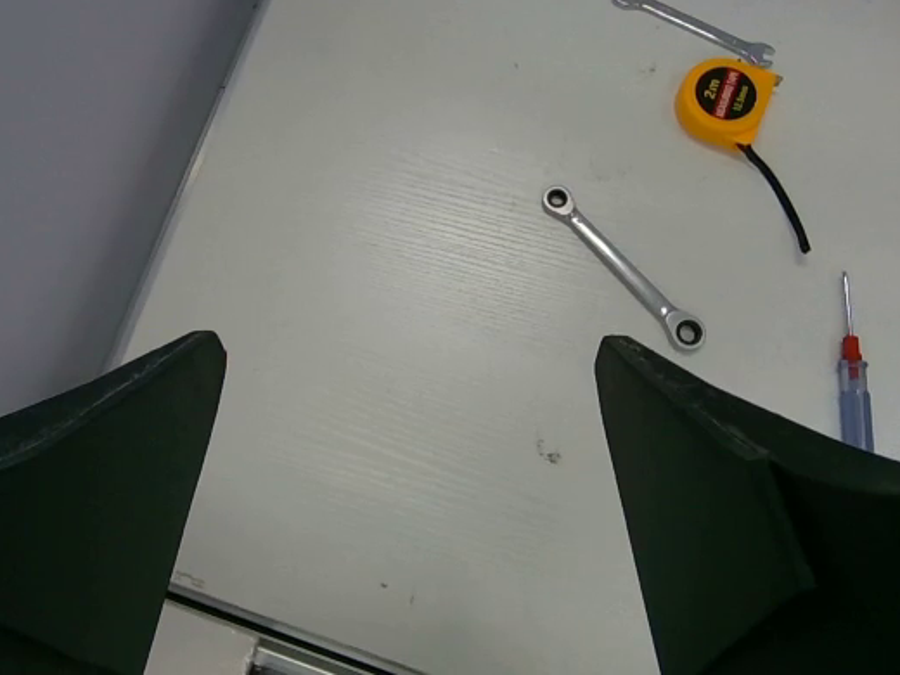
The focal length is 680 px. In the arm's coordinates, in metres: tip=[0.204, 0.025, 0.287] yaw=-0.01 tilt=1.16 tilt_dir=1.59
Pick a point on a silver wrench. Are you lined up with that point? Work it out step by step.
Silver wrench: pixel (684, 327)
Going straight down, the gripper lands at: (451, 422)
Gap right in the image: about 0.146 m
Gap up in the image: about 0.058 m
Image right, in the arm's axes = (cos(yaw), sin(yaw)) = (cos(-0.01), sin(-0.01)) = (1.000, -0.010)
Image up, in the arm's axes = (-sin(yaw), cos(yaw)) = (0.010, 1.000)
Move = gap right * image right + gap up * image up = 0.146 * (1.000, -0.010) + 0.058 * (0.010, 1.000) = (0.147, 0.057) m
Goal = tip + move = (0.204, 0.025) + (0.147, 0.057) = (0.351, 0.082) m
Length of the move = sqrt(0.147^2 + 0.057^2) = 0.158 m
Lined up (within 0.02 m)? 0.158 >= 0.02, so no
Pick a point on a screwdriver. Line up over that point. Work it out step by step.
Screwdriver: pixel (852, 397)
Going straight down, the gripper lands at: (451, 422)
Gap right in the image: about 0.241 m
Gap up in the image: about 0.014 m
Image right, in the arm's axes = (cos(yaw), sin(yaw)) = (cos(-0.01), sin(-0.01)) = (1.000, -0.010)
Image up, in the arm's axes = (-sin(yaw), cos(yaw)) = (0.010, 1.000)
Move = gap right * image right + gap up * image up = 0.241 * (1.000, -0.010) + 0.014 * (0.010, 1.000) = (0.241, 0.012) m
Goal = tip + move = (0.204, 0.025) + (0.241, 0.012) = (0.445, 0.037) m
Length of the move = sqrt(0.241^2 + 0.012^2) = 0.241 m
Lined up to begin with (within 0.02 m)? 0.241 >= 0.02, so no
